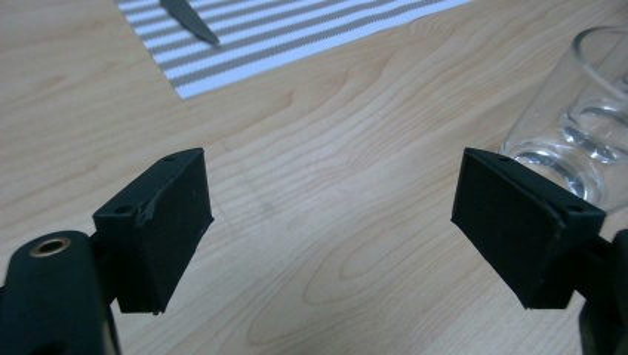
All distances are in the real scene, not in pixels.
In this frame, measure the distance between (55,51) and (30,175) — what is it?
4.84 inches

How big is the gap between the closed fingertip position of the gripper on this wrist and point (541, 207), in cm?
6.0

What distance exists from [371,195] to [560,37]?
0.29 metres

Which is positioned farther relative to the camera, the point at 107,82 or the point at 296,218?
the point at 107,82

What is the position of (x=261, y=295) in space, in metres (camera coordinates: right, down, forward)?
(-0.025, 0.055, 0.150)

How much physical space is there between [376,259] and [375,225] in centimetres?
2.0

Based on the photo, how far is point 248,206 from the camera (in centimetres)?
17.7

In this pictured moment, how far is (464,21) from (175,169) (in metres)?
0.34

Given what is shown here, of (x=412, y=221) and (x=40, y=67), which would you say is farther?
(x=40, y=67)

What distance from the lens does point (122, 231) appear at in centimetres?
6.6

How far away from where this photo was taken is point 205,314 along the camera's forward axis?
143 millimetres

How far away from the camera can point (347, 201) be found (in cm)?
18.4

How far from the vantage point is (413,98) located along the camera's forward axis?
0.798 ft

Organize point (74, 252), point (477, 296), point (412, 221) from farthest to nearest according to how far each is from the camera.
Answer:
point (412, 221) > point (477, 296) > point (74, 252)

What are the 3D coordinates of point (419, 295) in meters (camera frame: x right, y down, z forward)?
(0.052, 0.057, 0.156)

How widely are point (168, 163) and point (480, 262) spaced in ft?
0.52

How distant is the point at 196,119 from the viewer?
0.21 m

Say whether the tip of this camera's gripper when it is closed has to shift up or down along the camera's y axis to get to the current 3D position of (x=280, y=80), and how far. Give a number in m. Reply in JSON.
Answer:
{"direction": "up", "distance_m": 0.069}

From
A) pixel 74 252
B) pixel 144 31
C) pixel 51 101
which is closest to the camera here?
pixel 74 252

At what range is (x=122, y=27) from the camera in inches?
10.61

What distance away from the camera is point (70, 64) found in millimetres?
237

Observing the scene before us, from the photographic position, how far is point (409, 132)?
0.726ft

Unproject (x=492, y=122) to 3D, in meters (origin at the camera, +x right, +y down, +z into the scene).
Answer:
(0.131, -0.041, 0.235)

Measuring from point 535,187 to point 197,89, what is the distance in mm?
216

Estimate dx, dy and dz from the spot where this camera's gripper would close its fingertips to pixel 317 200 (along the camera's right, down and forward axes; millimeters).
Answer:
(-3, 18, 75)

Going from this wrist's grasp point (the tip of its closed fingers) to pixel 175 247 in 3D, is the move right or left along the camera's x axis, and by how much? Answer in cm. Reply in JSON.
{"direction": "left", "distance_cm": 3.9}

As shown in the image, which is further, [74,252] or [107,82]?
[107,82]
